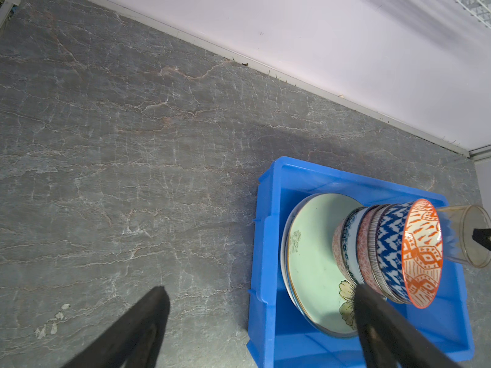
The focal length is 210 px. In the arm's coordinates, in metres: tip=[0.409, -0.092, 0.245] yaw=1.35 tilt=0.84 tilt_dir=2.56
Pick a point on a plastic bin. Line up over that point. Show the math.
Plastic bin: pixel (287, 343)
Going straight down, the gripper lands at: (195, 267)
Error right in the image ≈ 0.130 m
Error up in the image ≈ -0.097 m
Image right, in the arm's axes = (cos(yaw), sin(yaw)) = (cos(1.35), sin(1.35)) = (0.219, 0.976)
Image up, in the arm's axes = (-sin(yaw), cos(yaw)) = (-0.976, 0.219)
Move = error right · image right + error up · image up = 0.130 · (0.219, 0.976) + (-0.097) · (-0.976, 0.219) = (0.123, 0.106) m
Goal = tip + move = (0.409, -0.092) + (0.123, 0.106) = (0.532, 0.014) m
Length of the move = √(0.123² + 0.106²) = 0.162 m
Lined up already (within 0.02 m)? 0.162 ≥ 0.02, so no
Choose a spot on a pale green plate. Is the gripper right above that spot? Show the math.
Pale green plate: pixel (321, 293)
Going straight down, the gripper lands at: (195, 267)
Error right in the image ≈ 0.186 m
Error up in the image ≈ -0.038 m
Image right, in the arm's axes = (cos(yaw), sin(yaw)) = (cos(1.35), sin(1.35)) = (0.219, 0.976)
Image up, in the arm's axes = (-sin(yaw), cos(yaw)) = (-0.976, 0.219)
Move = error right · image right + error up · image up = 0.186 · (0.219, 0.976) + (-0.038) · (-0.976, 0.219) = (0.078, 0.173) m
Goal = tip + move = (0.409, -0.092) + (0.078, 0.173) = (0.487, 0.081) m
Length of the move = √(0.078² + 0.173²) = 0.190 m
Lined up (within 0.02 m)? 0.190 ≥ 0.02, so no
